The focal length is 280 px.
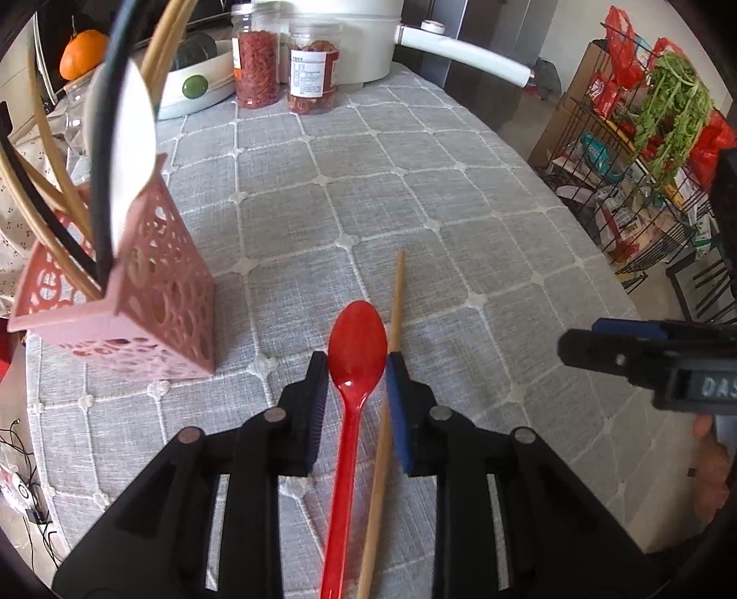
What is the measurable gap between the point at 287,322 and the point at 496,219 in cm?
19.6

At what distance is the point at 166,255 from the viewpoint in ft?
0.336

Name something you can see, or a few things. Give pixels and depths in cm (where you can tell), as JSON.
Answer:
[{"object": "single wooden chopstick", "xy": [395, 300], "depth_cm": 17.8}, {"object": "long handle", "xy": [460, 50]}, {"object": "fruit bowl", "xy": [193, 87], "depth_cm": 21.0}, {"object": "pink perforated utensil holder", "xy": [137, 300], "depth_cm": 7.6}, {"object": "grey checked tablecloth", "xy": [414, 194], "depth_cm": 23.0}, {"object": "red plastic spoon", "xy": [357, 341], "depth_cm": 12.3}]

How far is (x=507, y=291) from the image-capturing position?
0.190 metres

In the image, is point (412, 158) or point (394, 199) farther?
point (412, 158)

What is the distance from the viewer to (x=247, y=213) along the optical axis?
0.202 metres

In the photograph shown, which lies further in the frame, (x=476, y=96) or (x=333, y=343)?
(x=476, y=96)

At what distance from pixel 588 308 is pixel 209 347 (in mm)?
293

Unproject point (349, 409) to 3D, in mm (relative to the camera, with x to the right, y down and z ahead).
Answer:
(-3, 52, 115)

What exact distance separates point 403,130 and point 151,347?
0.311 meters

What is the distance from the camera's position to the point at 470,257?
0.202 meters

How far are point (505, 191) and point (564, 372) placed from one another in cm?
18.5

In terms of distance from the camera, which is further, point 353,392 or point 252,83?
point 252,83

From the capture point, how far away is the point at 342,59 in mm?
272

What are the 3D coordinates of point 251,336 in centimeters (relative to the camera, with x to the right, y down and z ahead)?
(-6.2, 2.7, 15.8)

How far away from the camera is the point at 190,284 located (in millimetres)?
130

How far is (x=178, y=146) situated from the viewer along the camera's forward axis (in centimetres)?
24.0

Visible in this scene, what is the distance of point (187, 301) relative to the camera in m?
0.123
